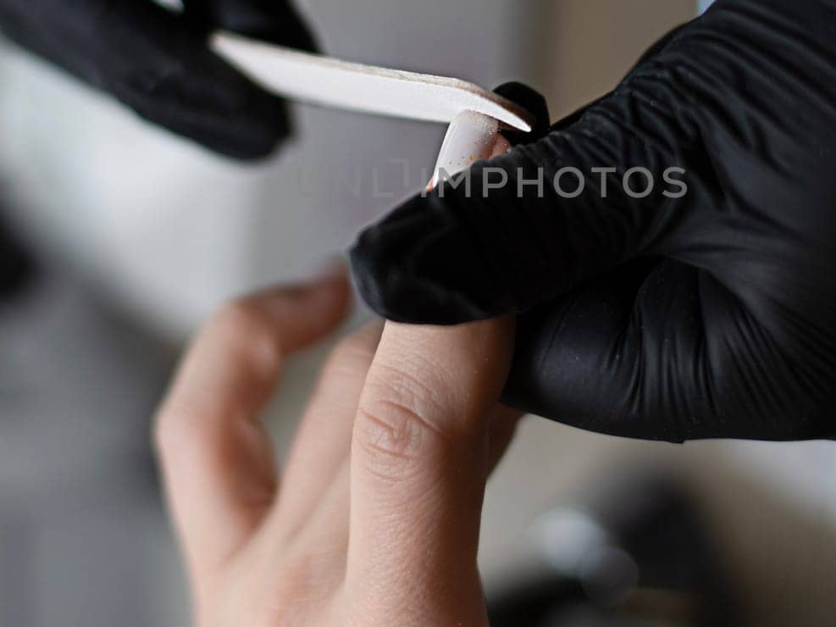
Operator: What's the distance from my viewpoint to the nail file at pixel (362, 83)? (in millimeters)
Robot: 274 mm
